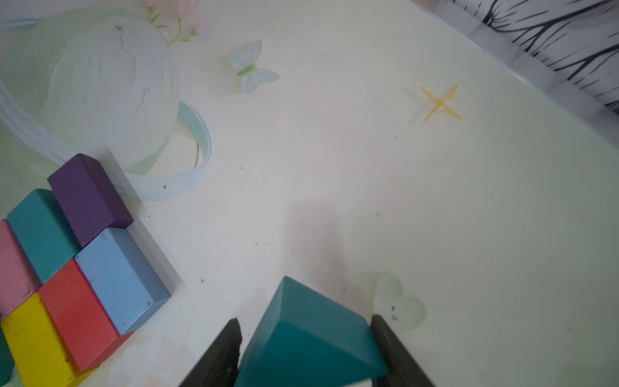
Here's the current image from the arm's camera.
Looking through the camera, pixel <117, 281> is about 14 cm away.
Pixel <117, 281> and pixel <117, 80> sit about 16 cm from each other.
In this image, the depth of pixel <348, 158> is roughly 16 cm.
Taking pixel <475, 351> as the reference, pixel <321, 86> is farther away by 4 cm.
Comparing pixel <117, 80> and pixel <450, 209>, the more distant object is pixel <117, 80>.
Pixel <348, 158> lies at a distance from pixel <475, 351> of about 14 cm.
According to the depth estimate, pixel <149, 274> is 15 cm from the camera.
